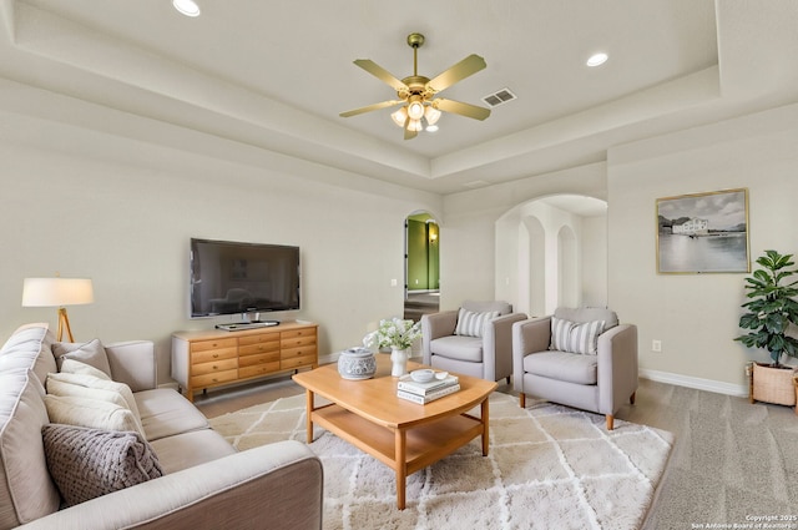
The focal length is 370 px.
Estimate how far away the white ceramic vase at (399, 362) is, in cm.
266.2
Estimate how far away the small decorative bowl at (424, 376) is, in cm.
229.7
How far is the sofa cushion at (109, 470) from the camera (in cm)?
97.4
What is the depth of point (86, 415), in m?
1.173
